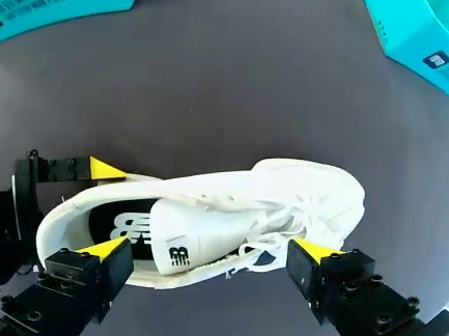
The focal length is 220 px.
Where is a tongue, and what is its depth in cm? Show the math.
Position in the image: (192, 235)
Endpoints: (151, 236), (246, 236)
Size in pixels = 246 - 151 = 95 px
Actual size: about 6.5 cm
Distance from the camera = focal length * actual size / size in pixels = 220 * 6.5 / 95 = 15.1 cm
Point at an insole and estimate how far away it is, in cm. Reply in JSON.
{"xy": [114, 220], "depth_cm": 17.6}
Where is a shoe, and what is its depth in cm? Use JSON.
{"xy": [250, 206], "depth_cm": 14.5}
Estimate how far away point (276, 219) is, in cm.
15.2
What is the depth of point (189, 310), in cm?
21.4
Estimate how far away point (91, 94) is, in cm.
22.0
